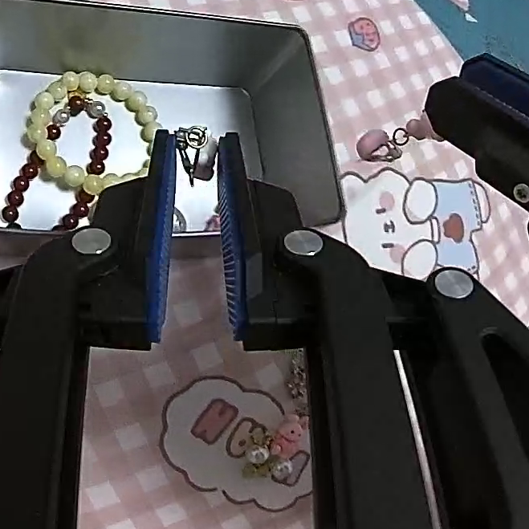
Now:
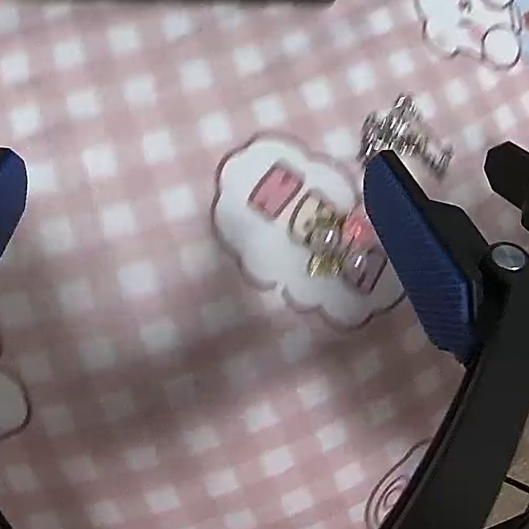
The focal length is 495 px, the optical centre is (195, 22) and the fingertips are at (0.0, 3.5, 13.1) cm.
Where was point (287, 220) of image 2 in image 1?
[225, 442]
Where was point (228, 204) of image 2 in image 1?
[174, 435]
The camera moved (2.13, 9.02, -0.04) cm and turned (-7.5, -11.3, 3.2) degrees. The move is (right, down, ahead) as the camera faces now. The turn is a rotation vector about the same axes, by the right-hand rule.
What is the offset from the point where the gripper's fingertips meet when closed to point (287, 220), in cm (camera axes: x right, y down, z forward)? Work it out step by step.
Same point in image 1: (225, 442)
Lens distortion: too large to triangulate
Estimated depth ≈ 18.3 cm
Right of the camera ≈ 3.7 cm
Down from the camera ≈ 7.9 cm
From the fingertips = (right, down, depth) - fingertips = (3.7, 7.9, 18.3) - (0.0, 3.5, 13.1) = (3.7, 4.4, 5.2) cm
Between the fingers? no
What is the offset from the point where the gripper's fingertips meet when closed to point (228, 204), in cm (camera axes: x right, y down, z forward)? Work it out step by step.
Same point in image 1: (174, 435)
Lens distortion: too large to triangulate
Estimated depth ≈ 18.3 cm
Right of the camera ≈ 1.3 cm
Down from the camera ≈ 7.1 cm
From the fingertips = (right, down, depth) - fingertips = (1.3, 7.1, 18.3) - (0.0, 3.5, 13.1) = (1.3, 3.6, 5.2) cm
Between the fingers? no
